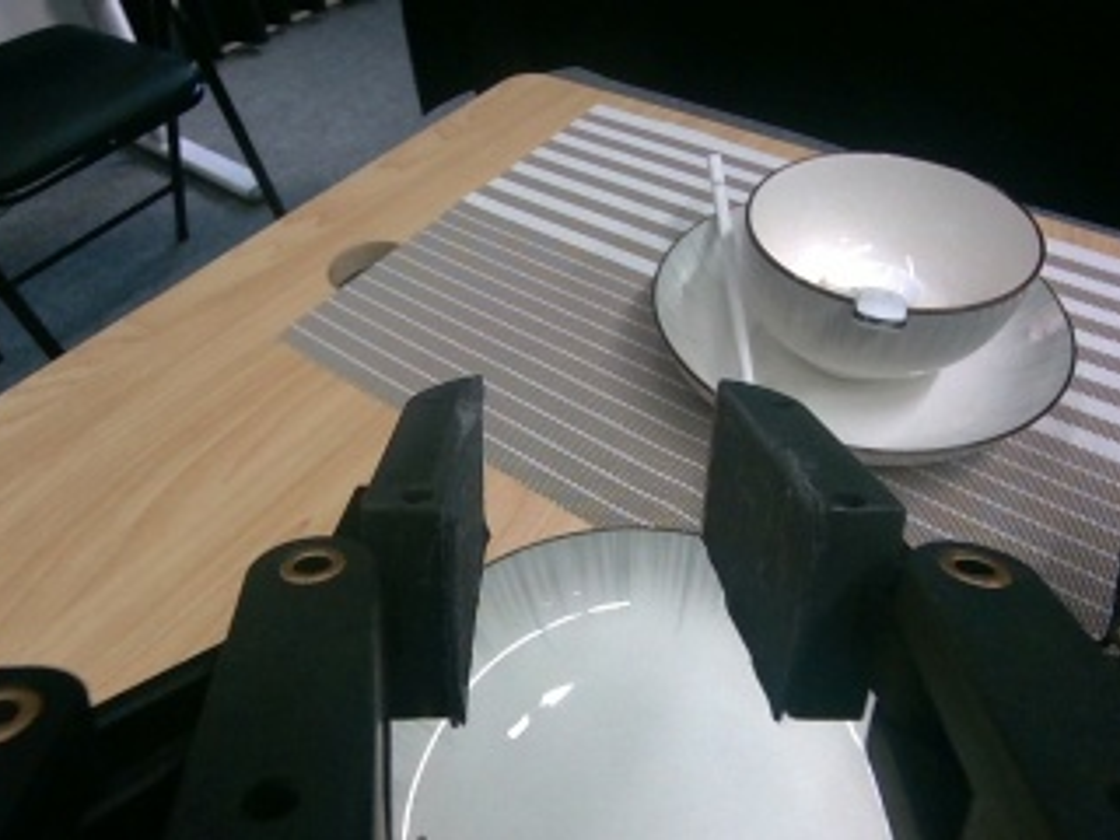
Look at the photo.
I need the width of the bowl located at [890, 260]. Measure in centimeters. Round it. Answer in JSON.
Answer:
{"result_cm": 11}
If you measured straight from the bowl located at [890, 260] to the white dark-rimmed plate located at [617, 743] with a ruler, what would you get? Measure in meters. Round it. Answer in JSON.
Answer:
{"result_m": 0.25}
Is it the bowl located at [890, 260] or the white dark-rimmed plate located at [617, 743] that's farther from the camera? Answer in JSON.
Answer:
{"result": "bowl"}
